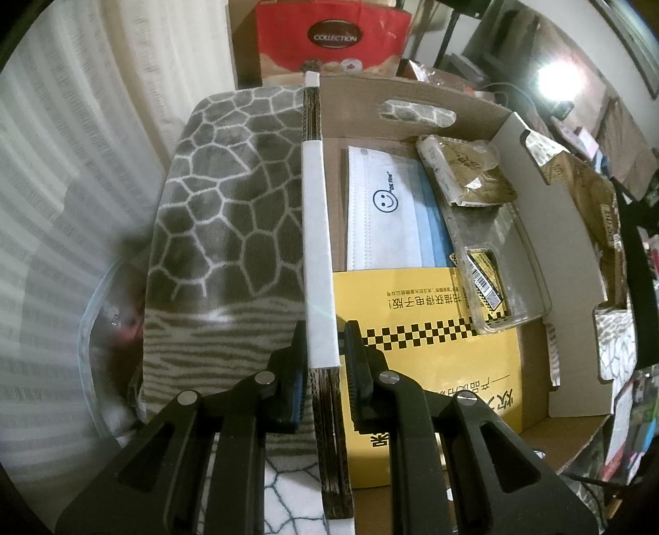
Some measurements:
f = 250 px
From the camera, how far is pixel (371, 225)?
approx. 17.4 cm
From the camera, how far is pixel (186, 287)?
approx. 15.4 cm
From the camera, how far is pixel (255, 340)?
approx. 14.5 cm
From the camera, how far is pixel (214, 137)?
approx. 20.0 cm
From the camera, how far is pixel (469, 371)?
approx. 13.7 cm
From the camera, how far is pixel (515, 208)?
approx. 19.5 cm
